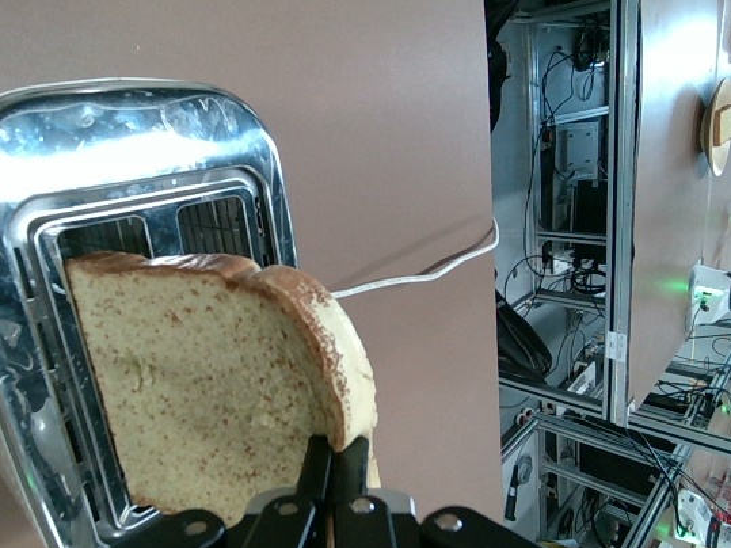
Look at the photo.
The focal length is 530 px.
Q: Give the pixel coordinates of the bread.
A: (208, 380)
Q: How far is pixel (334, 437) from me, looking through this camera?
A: Roughly 148 millimeters
